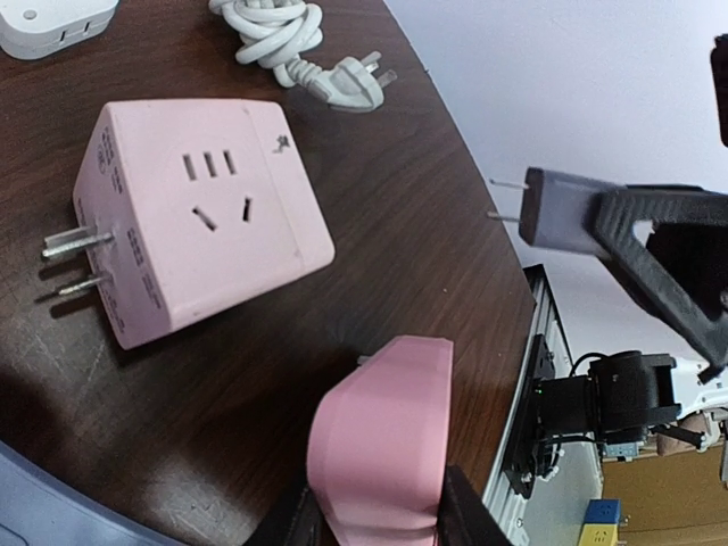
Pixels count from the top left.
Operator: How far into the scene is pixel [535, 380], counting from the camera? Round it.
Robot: ~15 in.
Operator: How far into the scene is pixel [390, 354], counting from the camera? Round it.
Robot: ~5 in.
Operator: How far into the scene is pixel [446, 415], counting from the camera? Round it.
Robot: ~3 in.
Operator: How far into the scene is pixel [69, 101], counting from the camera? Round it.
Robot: ~4 in.
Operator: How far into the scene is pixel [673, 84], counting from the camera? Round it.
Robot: ~12 in.
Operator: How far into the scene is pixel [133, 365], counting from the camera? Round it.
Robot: ~4 in.
